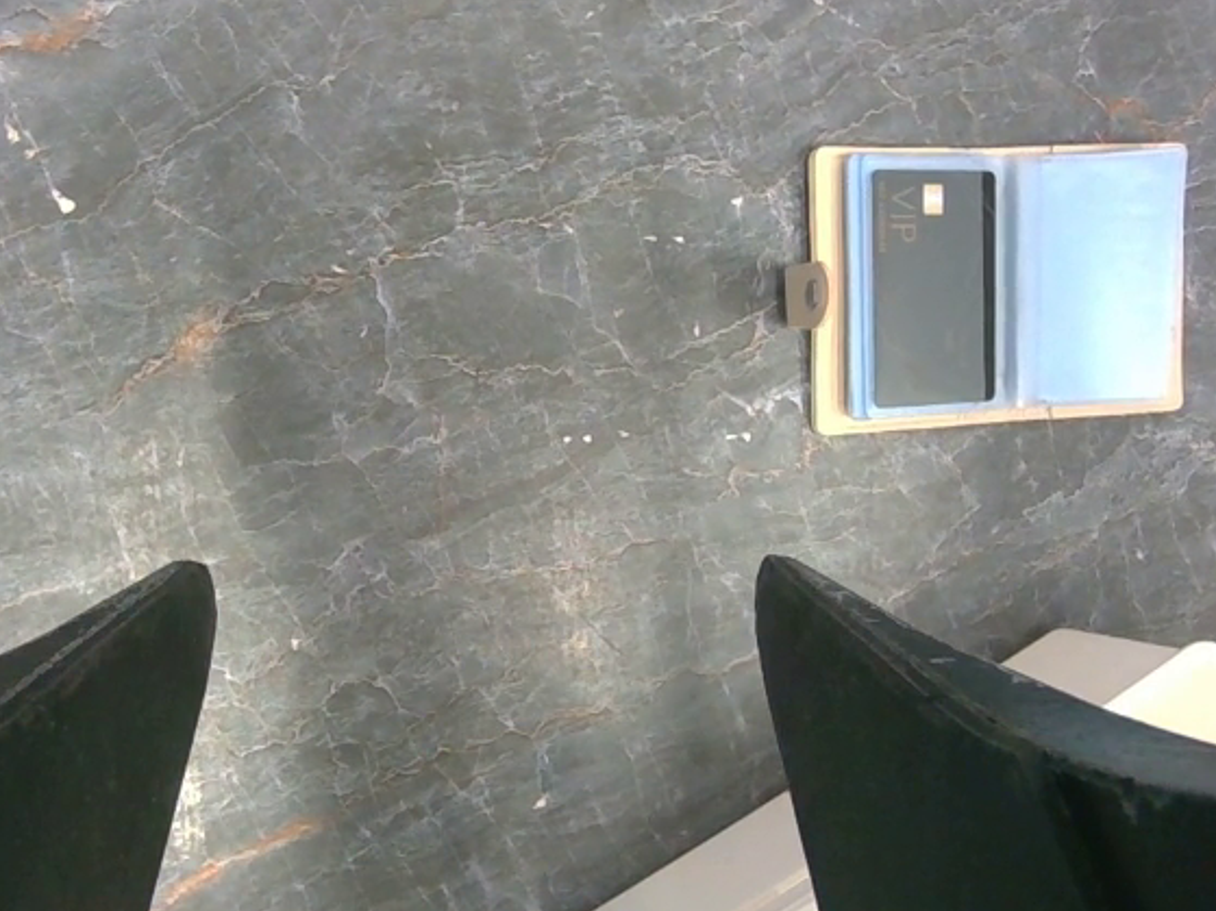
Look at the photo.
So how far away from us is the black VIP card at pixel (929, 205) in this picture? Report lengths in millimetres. 343 millimetres
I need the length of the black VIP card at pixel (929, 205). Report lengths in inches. 3.3 inches
